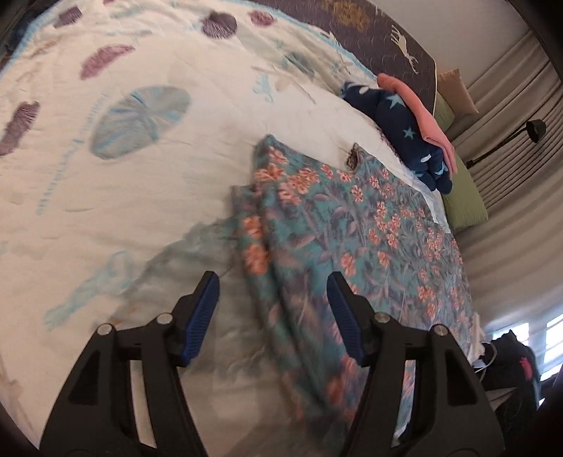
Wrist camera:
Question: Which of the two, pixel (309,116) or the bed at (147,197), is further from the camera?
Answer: pixel (309,116)

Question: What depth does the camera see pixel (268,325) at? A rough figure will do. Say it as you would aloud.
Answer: one hundred nine millimetres

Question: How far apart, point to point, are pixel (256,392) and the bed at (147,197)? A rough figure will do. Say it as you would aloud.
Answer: one hundred thirty-eight millimetres

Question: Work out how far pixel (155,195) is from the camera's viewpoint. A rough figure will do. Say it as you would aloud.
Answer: one hundred twenty-seven millimetres

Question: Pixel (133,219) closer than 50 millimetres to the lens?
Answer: no

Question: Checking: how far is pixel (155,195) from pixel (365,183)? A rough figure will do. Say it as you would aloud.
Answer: two hundred three millimetres

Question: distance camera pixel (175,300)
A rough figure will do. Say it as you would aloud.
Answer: one hundred three millimetres

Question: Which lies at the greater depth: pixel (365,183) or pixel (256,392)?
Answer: pixel (365,183)

